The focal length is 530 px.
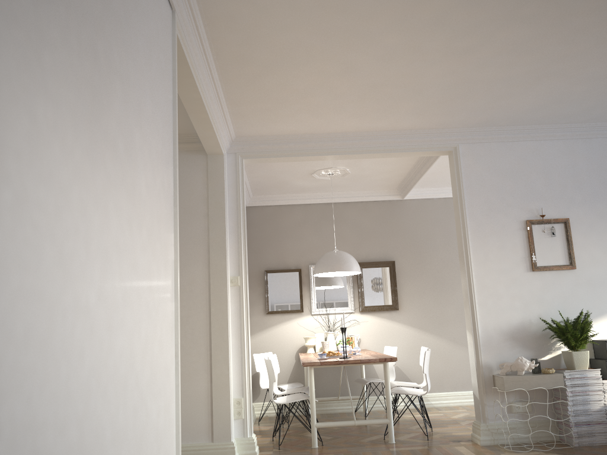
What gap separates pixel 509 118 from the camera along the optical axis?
4657 mm

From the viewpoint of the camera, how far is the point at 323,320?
6.70 metres

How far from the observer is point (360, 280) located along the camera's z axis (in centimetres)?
678

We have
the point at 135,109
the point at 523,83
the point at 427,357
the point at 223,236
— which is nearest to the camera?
the point at 135,109

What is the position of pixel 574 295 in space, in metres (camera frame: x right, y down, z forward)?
(2.41, 0.54, 4.69)

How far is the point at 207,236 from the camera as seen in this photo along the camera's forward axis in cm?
457

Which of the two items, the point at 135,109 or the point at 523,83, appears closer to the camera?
the point at 135,109

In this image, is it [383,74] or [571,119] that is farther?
[571,119]

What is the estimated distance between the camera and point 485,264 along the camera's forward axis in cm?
472

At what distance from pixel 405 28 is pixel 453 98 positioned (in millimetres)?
1178

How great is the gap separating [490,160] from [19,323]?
458 cm

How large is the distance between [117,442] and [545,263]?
420 centimetres

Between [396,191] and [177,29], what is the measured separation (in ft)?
15.1

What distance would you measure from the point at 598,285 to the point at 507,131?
5.29 feet

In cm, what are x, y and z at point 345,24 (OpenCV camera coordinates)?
(24, -124, 308)

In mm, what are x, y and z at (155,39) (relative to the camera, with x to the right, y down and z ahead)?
(-643, -850, 2275)

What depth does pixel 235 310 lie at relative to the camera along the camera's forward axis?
4.60 meters

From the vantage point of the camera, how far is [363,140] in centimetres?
485

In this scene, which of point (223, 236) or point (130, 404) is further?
point (223, 236)

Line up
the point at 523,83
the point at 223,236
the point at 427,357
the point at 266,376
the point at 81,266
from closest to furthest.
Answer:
the point at 81,266
the point at 523,83
the point at 223,236
the point at 427,357
the point at 266,376

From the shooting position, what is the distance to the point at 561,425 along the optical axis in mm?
4394

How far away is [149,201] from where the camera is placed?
206cm

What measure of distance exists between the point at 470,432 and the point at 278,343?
258 centimetres
